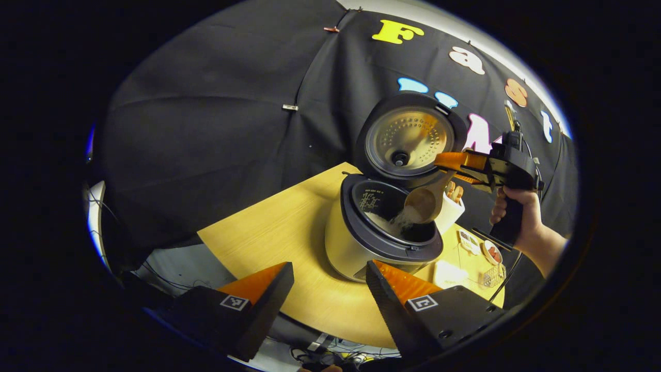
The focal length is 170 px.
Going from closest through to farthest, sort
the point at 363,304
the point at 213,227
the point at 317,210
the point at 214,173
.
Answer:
the point at 363,304
the point at 213,227
the point at 317,210
the point at 214,173

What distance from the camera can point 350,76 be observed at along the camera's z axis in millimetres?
698

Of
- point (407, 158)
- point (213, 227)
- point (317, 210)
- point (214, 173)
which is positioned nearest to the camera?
point (213, 227)

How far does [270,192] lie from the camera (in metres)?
1.005

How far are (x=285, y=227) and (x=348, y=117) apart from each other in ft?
2.324

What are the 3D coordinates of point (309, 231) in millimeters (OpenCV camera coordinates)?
(-53, 118, 379)

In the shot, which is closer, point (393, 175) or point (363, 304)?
point (363, 304)

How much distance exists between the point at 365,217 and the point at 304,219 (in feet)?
0.682

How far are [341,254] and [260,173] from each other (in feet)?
2.543

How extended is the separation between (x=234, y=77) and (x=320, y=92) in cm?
50.0

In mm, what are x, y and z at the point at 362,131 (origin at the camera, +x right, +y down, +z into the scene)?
(65, -132, 315)

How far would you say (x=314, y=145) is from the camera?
2.975 feet

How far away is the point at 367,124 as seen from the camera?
0.298 meters

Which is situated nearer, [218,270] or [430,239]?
[430,239]

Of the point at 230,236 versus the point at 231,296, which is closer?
the point at 231,296

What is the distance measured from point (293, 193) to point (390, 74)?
2.724 feet

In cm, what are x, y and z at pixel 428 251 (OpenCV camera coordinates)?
(16.9, 12.4, 23.0)

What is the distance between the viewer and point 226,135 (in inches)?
22.20

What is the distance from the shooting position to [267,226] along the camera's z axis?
34.9 centimetres

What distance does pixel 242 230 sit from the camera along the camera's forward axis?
311 mm

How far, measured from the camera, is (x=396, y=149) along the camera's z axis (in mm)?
342

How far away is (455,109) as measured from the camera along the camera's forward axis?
552 mm

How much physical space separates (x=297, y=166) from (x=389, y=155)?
686 millimetres
